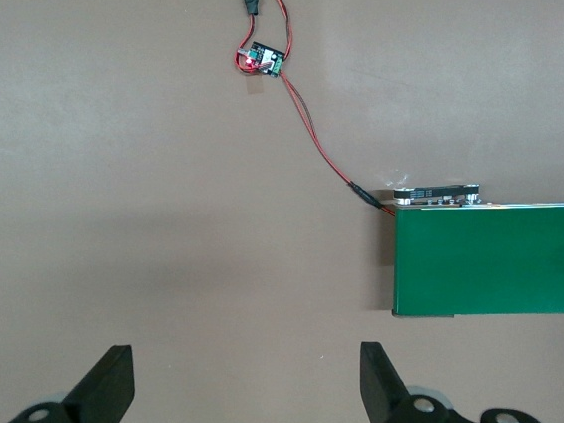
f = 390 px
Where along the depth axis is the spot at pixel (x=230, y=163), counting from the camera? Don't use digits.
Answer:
fifty-seven centimetres
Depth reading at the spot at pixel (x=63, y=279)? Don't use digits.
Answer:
sixty-one centimetres
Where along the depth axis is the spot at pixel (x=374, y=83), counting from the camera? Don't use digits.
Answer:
fifty-five centimetres
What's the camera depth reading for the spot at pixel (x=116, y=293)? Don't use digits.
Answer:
sixty-one centimetres
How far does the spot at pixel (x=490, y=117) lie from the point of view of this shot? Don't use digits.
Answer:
fifty-six centimetres
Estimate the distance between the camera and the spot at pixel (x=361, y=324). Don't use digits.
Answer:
sixty-one centimetres
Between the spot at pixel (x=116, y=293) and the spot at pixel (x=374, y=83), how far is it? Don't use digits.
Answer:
fifty-one centimetres
